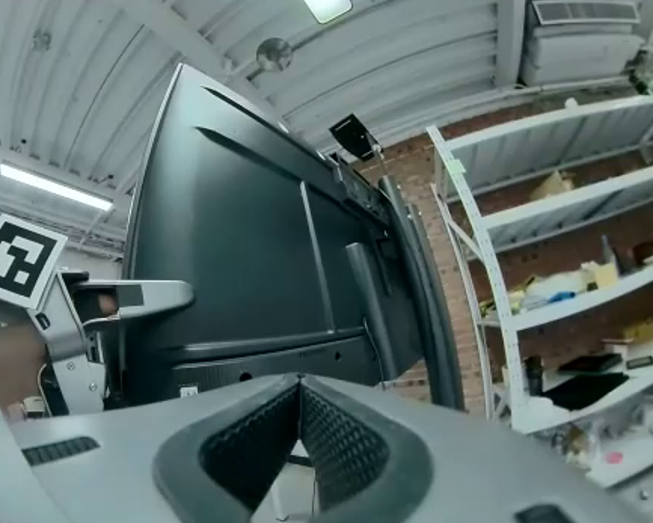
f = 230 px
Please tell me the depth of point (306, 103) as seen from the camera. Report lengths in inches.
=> The distance between the lens and point (306, 103) is 67 inches.
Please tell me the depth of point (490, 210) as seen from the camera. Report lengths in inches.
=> The distance between the lens and point (490, 210) is 55 inches.
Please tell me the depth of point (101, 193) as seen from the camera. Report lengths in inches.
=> The distance between the lens and point (101, 193) is 71 inches.
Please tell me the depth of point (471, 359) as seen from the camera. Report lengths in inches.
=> The distance between the lens and point (471, 359) is 50 inches.
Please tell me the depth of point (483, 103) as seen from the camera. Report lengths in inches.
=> The distance between the lens and point (483, 103) is 57 inches.
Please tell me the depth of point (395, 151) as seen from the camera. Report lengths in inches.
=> The distance between the lens and point (395, 151) is 71 inches.
